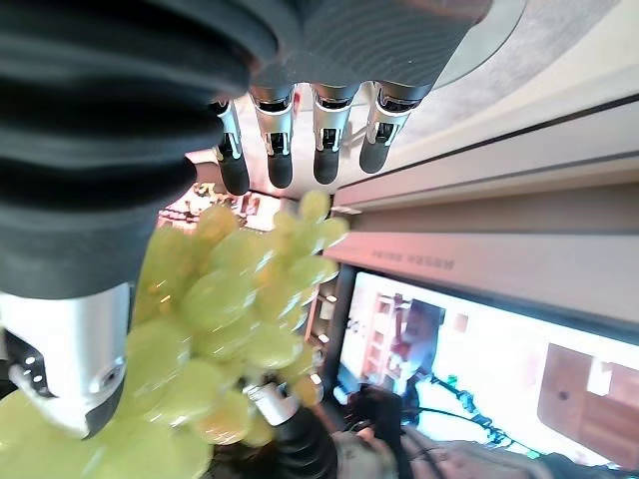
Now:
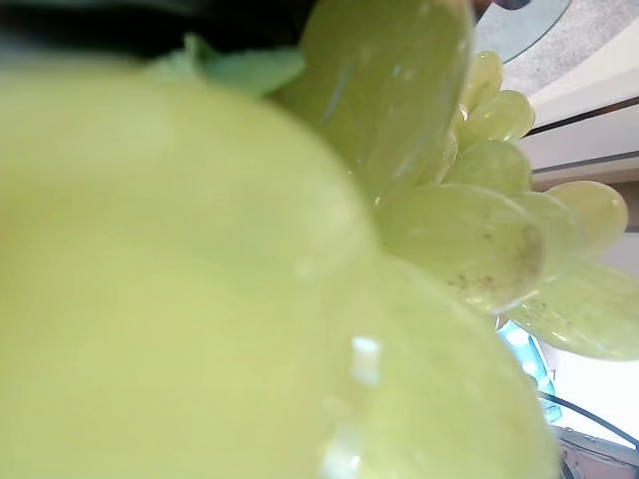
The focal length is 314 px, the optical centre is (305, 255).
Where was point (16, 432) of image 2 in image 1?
out of view
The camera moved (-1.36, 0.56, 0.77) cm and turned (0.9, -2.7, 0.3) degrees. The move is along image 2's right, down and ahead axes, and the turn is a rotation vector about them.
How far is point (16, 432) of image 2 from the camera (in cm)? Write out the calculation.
Same point in image 1: out of view, so can't triangulate
Estimated depth: about 3.4 cm
